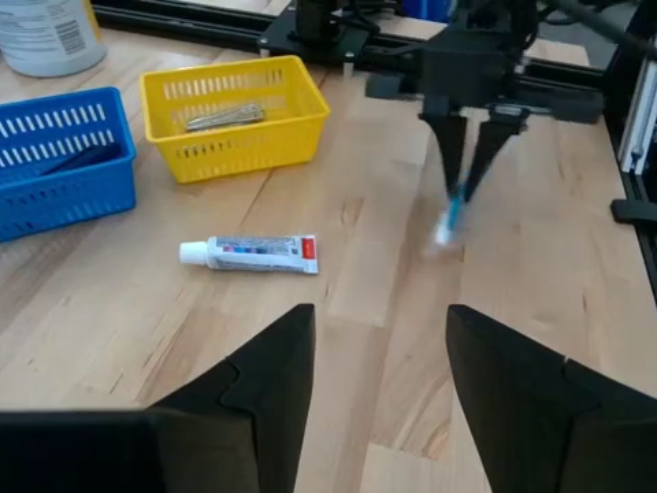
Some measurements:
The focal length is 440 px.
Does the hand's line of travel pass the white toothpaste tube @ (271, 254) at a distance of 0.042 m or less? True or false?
False.
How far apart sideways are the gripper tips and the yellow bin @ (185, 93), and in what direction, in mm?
Left: 164 mm.
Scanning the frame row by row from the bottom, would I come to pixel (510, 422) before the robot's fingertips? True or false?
True.
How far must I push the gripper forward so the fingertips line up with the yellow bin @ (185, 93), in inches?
Approximately 14.0 in.
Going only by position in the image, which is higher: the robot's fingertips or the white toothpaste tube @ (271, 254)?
The white toothpaste tube @ (271, 254).
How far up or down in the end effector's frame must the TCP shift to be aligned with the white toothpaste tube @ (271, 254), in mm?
Down: 60 mm.
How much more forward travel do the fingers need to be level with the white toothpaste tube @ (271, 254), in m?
Approximately 0.213 m.
